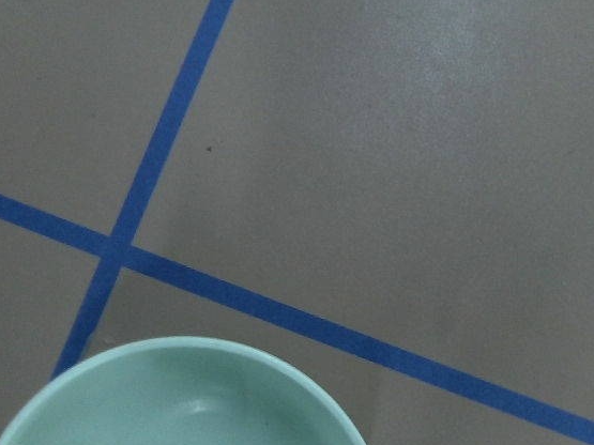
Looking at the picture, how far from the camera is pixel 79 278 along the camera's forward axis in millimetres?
218

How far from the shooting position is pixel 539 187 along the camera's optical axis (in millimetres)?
220

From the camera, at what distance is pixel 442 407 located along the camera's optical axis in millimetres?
214

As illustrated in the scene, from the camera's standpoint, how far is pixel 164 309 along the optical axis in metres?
0.217

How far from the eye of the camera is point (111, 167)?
0.724ft

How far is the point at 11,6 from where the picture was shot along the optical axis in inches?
8.86

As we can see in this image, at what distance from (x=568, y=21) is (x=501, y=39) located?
3.2cm

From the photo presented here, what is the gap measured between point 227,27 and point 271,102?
0.039 meters

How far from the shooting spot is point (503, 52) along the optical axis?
22.4 cm

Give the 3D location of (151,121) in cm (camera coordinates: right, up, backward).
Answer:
(-6.5, 4.5, -22.2)

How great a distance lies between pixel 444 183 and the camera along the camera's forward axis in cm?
22.0

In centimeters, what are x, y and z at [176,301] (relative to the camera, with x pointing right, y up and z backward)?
(-5.3, -3.5, -21.7)

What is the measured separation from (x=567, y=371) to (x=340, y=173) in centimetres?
13.3

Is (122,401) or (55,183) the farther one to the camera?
(55,183)

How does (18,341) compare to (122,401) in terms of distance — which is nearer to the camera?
(122,401)

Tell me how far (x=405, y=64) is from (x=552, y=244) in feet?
0.342

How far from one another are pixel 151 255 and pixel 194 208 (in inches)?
1.10

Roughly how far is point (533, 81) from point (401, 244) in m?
0.095

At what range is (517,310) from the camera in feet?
0.711

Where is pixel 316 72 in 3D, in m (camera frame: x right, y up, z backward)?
(0.009, 0.068, -0.223)

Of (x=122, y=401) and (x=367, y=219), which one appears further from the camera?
(x=367, y=219)
